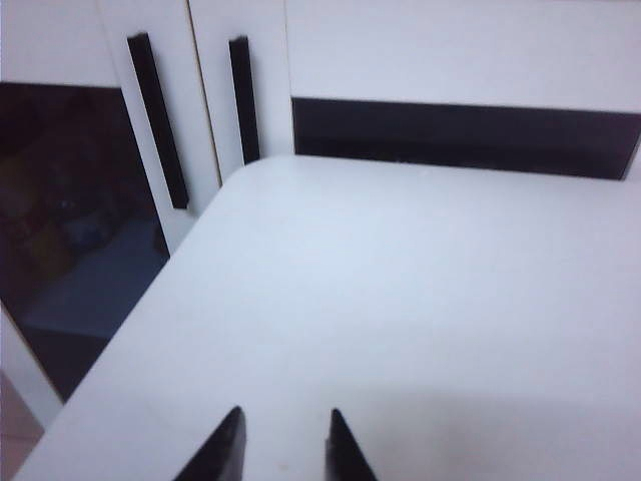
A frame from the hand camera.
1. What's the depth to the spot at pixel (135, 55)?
Roughly 34.1 cm.
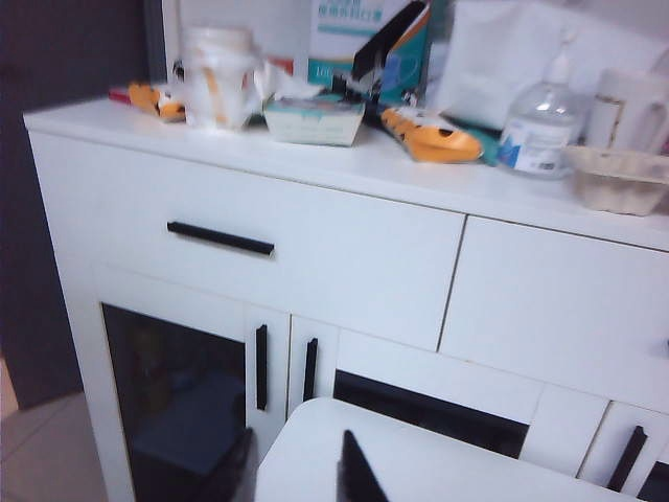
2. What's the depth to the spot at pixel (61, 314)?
Roughly 162.6 cm.
